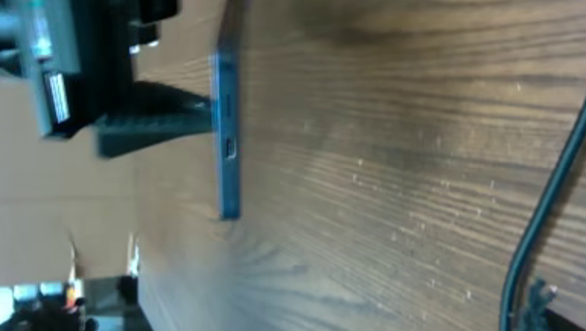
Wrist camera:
### For this image, is the surface at 46,159 less than 20 inches away from the camera?
no

### Determine whether the surface at 481,224 is positioned at a distance of less than 5.2 inches from the camera.
no

### Could you tell me how far apart the surface at 481,224 and the surface at 233,3 really are?
5.6 inches

### How far into the scene is the surface at 539,231, counting from the camera?
7.2 inches

### Can you tell how far the surface at 35,167 is from the camera?
33.6 inches

### How much extra distance from the camera does the surface at 388,95 have compared with the surface at 233,3?
2.2 inches

### Camera distance of the surface at 528,113?
7.4 inches

### Can you estimate how far the surface at 539,231 is from the surface at 46,159?
33.6 inches

